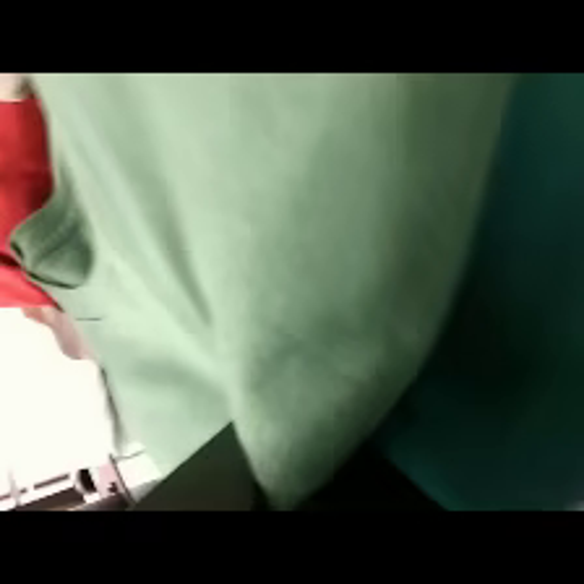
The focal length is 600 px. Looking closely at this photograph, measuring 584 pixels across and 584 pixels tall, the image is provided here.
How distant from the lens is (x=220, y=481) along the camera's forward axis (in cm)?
11.5
